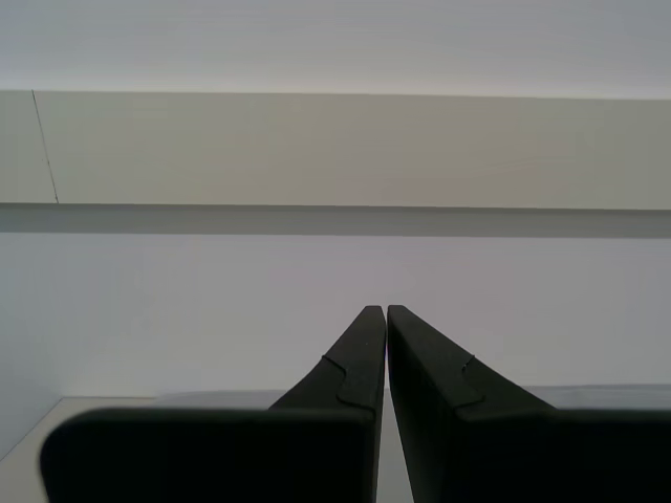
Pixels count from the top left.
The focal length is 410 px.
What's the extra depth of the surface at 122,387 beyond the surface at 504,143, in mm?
Around 146 mm.
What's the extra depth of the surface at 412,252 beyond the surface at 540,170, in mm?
Around 78 mm.
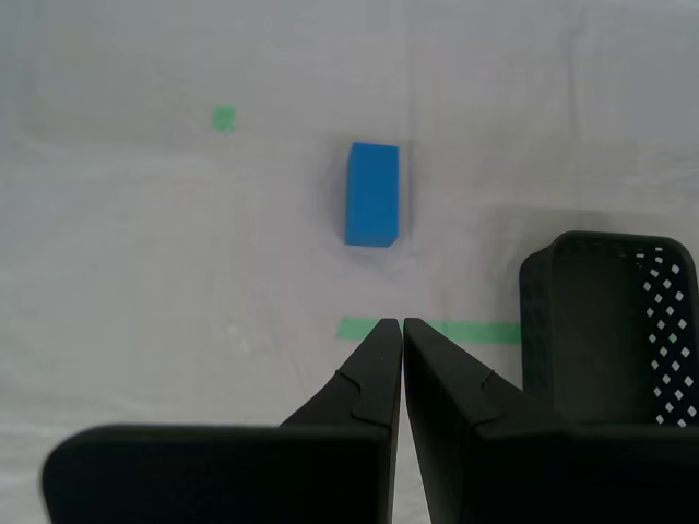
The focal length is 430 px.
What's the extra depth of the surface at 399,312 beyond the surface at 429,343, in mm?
Around 272 mm.
